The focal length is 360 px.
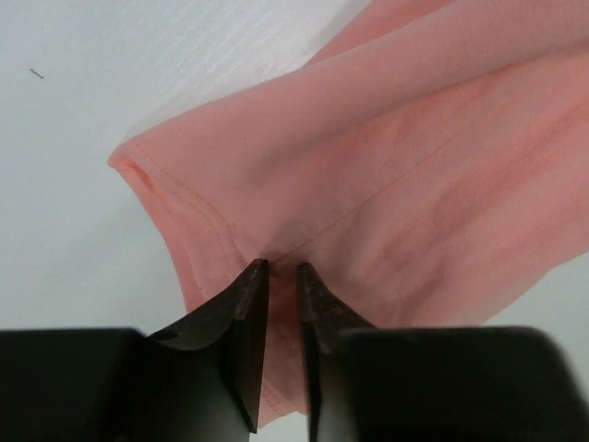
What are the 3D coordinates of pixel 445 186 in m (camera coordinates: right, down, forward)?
(0.051, -0.014, 0.123)

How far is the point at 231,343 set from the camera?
7.0 centimetres

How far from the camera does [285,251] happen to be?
140 millimetres

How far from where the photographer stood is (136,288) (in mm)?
194

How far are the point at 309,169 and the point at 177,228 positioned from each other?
0.209 ft

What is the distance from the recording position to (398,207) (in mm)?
127

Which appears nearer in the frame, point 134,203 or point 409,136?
point 409,136

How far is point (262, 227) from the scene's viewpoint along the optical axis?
0.14m

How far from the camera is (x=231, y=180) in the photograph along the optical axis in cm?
13.7

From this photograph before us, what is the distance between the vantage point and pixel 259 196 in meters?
0.14

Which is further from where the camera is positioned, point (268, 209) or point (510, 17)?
point (268, 209)

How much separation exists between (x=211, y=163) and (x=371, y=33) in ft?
0.24

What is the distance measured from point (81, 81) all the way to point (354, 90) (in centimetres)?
12.1

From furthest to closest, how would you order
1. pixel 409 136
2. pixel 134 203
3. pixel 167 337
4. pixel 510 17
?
1. pixel 134 203
2. pixel 409 136
3. pixel 510 17
4. pixel 167 337

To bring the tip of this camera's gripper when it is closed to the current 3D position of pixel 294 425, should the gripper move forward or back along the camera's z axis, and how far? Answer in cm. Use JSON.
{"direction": "forward", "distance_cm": 6.6}

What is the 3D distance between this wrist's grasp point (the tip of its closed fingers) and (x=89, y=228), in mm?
108

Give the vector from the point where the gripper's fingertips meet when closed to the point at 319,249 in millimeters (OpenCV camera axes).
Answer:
(14, -8, -12)

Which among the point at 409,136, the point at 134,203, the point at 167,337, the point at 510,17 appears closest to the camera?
the point at 167,337

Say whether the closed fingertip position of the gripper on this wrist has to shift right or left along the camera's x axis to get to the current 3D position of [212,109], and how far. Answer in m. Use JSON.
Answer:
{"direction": "left", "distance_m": 0.025}

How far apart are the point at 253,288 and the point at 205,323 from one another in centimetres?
2.8

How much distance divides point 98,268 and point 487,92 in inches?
7.74

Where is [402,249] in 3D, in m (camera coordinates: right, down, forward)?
(0.039, 0.008, 0.132)

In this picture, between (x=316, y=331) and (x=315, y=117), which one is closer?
(x=316, y=331)

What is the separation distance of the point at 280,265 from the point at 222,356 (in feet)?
0.27

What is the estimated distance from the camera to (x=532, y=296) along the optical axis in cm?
15.9

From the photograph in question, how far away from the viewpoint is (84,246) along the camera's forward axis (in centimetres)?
18.9

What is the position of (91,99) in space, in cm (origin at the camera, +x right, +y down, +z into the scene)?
(-9.1, -5.6, 15.7)
